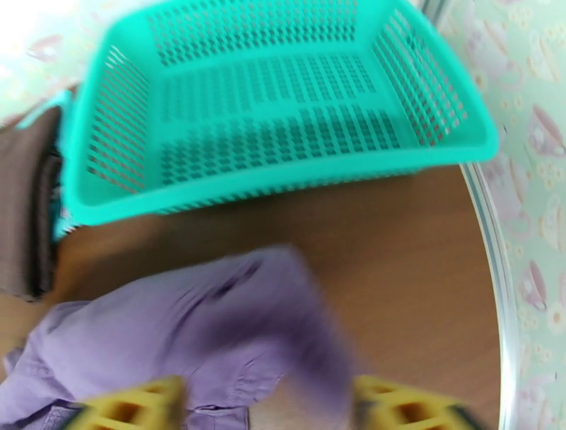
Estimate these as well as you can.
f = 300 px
The real-world distance between pixel (417, 336) and pixel (271, 78) is approximately 319 millimeters.
From where the picture was taken, pixel (172, 25) is about 258 millimeters away.
In the comparison between pixel (81, 279) and pixel (271, 78), the closer to the camera is pixel (81, 279).
The camera sees pixel (475, 235) at a depth of 274 millimeters.
Pixel (417, 336) sits 250 millimeters from the camera.
Taking depth into account, pixel (172, 25) and pixel (419, 61) are 277 millimeters apart.
From the viewpoint of this photo, pixel (419, 61) is 248 millimeters away.
Seen from the camera, pixel (320, 216) lies at a depth of 278 millimeters.
